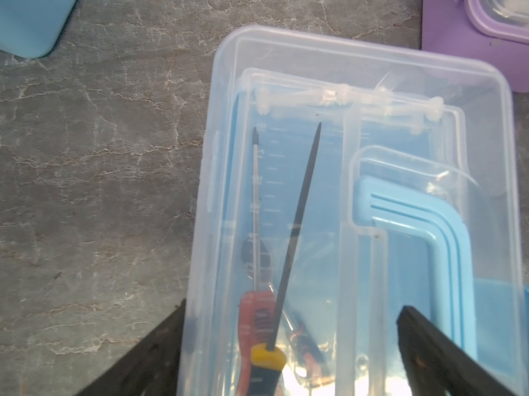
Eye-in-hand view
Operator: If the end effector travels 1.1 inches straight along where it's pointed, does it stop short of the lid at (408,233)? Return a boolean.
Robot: False
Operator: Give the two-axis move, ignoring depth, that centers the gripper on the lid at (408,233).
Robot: Needs 2.1 inches right and 1.2 inches up to point at the lid at (408,233).
